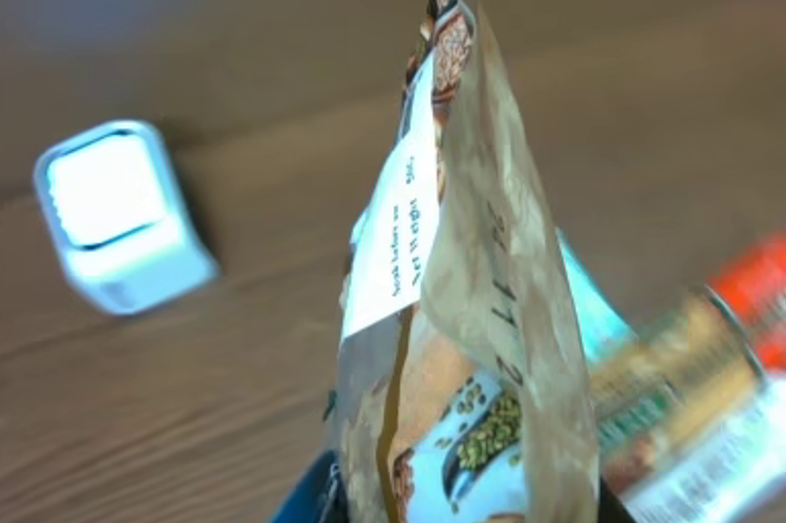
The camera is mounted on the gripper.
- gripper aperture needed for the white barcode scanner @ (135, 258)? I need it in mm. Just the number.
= 98
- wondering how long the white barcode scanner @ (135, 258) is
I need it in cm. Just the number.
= 14.0
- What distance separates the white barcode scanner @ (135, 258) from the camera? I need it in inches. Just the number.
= 19.1
